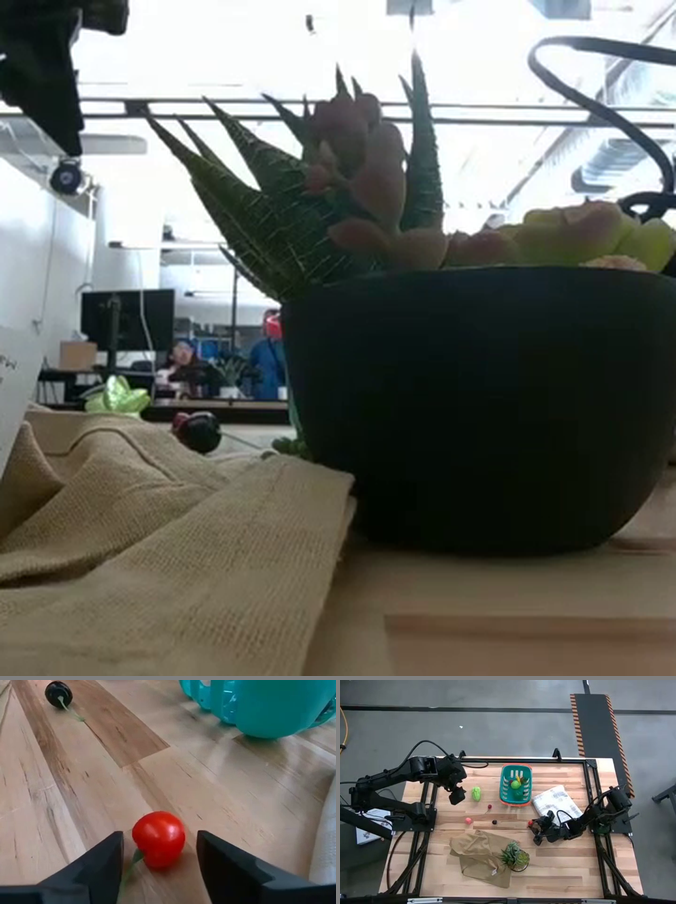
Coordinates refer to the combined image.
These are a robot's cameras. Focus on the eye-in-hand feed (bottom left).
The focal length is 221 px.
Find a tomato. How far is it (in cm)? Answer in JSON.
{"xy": [158, 838], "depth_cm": 9.7}
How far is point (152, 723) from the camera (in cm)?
19.1
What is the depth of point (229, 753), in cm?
16.0
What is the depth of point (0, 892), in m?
0.04
